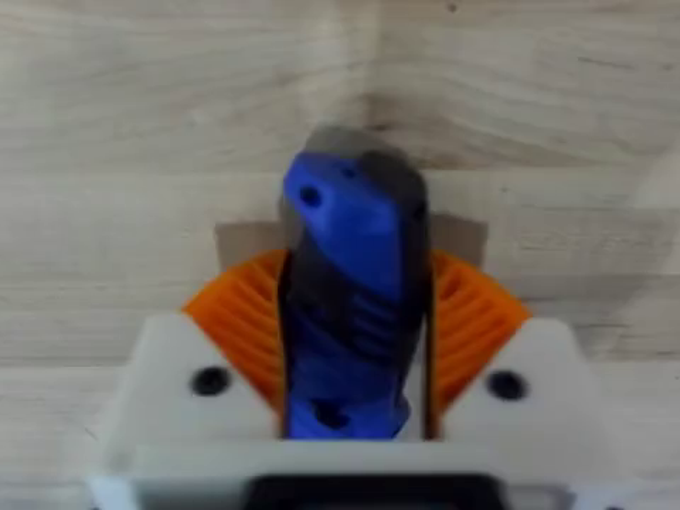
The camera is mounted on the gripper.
Estimate the distance from the camera to the spot at pixel (112, 333). 8.9 inches
Distance of the spot at pixel (12, 101) from the lens? 6.9 inches
whats closer to the camera the spot at pixel (541, 94) or the spot at pixel (523, 252) the spot at pixel (541, 94)
Estimate the camera's range to the spot at pixel (102, 172). 7.4 inches
which of the spot at pixel (47, 346) and the spot at pixel (439, 200) does the camera see from farther away the spot at pixel (47, 346)
The spot at pixel (47, 346) and the spot at pixel (112, 333): distance? 1.2 inches
